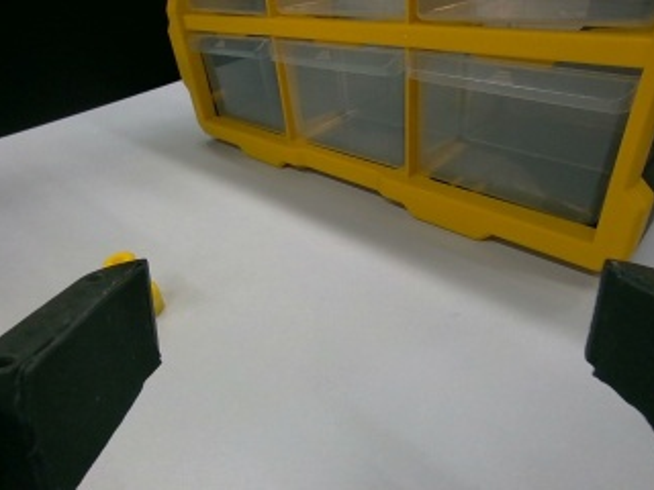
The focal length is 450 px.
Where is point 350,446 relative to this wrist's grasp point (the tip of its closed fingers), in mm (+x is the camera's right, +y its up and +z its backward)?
(0, -72, -61)

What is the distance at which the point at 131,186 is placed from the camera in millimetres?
392

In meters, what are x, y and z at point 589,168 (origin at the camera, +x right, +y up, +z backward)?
(0.132, 0.038, -0.220)

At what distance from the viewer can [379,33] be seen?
25.8 cm

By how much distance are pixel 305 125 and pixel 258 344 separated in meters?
0.198

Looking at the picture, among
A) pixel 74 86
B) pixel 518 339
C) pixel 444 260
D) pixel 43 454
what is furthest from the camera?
pixel 74 86

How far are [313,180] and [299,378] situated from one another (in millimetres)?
195

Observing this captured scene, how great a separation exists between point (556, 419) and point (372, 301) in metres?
0.101

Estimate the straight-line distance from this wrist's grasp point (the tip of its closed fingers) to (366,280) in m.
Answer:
0.143

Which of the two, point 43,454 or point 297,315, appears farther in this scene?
point 297,315

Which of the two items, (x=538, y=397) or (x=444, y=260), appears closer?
(x=538, y=397)

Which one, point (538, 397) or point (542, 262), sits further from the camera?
point (542, 262)

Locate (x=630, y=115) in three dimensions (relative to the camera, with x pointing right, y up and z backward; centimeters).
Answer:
(12.8, 5.5, -18.5)

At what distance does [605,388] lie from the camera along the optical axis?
7.13 inches

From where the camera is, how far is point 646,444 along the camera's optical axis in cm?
16.1

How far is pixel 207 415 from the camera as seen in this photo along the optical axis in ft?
0.631

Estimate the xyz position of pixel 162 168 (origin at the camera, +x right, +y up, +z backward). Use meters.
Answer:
(-0.155, 0.072, -0.419)

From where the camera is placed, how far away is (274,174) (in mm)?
379

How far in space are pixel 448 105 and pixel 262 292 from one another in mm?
154

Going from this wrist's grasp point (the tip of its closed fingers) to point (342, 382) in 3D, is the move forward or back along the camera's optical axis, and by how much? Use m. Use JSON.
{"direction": "forward", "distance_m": 0.086}

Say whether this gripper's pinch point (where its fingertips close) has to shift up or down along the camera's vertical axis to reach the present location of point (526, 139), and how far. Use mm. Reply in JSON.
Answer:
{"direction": "up", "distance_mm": 63}

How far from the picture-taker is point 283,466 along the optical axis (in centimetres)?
17.0

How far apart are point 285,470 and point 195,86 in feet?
1.213

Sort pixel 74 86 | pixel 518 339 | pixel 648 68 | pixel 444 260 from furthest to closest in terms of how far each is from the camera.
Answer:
1. pixel 74 86
2. pixel 444 260
3. pixel 518 339
4. pixel 648 68

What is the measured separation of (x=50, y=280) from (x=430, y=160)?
259 millimetres

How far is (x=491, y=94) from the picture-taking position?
0.784 feet

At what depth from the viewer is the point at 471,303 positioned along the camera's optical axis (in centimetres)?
23.1
